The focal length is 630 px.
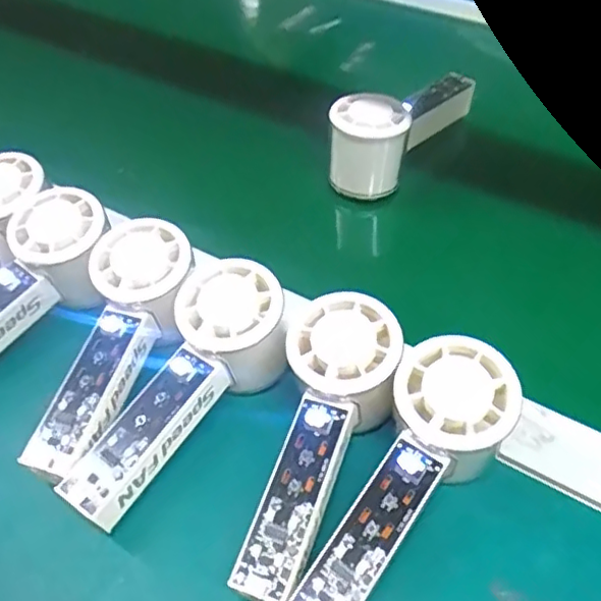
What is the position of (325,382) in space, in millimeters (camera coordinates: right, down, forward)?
(12, 40, 306)

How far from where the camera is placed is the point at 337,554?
0.273 meters

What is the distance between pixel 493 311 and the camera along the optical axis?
0.615 m

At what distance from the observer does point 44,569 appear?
304 mm

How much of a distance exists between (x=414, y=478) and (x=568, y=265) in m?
0.411

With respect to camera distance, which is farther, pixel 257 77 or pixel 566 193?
pixel 257 77

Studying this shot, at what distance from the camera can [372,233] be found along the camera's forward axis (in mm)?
527

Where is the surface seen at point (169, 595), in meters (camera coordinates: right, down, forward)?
(-0.061, 0.138, 0.295)

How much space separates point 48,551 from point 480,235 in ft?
1.461

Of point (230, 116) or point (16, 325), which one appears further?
point (230, 116)

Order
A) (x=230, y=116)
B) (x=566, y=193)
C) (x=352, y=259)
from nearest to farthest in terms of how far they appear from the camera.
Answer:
(x=352, y=259)
(x=566, y=193)
(x=230, y=116)

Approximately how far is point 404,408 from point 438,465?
1.17 inches

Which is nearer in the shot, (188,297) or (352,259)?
(188,297)

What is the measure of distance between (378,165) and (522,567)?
0.938 feet

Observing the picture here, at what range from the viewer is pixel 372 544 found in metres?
0.274

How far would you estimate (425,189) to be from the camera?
551 millimetres

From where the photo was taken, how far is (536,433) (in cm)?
34.4

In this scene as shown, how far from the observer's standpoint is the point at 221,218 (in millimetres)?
1322

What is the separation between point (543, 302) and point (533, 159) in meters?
0.139

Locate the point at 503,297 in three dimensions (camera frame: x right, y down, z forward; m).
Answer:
(0.198, -0.002, 0.615)

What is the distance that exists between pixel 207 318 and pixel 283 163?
2.930ft

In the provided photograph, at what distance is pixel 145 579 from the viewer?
299 mm

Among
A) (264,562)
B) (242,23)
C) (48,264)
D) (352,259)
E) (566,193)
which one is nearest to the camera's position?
(264,562)
